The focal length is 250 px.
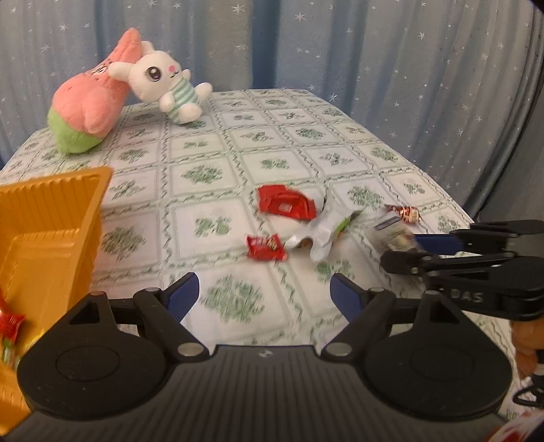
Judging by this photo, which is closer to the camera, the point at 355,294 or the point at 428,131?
the point at 355,294

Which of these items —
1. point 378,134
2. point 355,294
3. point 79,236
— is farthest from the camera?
point 378,134

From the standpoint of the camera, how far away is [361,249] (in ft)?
0.828

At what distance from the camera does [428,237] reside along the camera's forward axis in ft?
0.623

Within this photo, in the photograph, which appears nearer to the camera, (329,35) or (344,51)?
(329,35)

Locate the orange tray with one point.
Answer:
(44, 238)

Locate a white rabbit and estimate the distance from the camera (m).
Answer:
[163,85], 0.363 m

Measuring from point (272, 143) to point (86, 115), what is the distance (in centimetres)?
29.7

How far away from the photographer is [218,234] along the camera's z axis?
25.3cm

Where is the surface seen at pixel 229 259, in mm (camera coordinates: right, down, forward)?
(-33, 41, 233)

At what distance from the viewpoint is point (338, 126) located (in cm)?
46.2

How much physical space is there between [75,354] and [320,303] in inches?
7.55

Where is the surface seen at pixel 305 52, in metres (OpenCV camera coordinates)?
(0.115, -0.461, 0.605)

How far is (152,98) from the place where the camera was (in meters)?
0.367

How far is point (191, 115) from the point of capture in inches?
15.85

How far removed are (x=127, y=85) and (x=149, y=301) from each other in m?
0.427

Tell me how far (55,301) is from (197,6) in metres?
0.715

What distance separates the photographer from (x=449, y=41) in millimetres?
543

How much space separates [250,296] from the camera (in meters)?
0.208
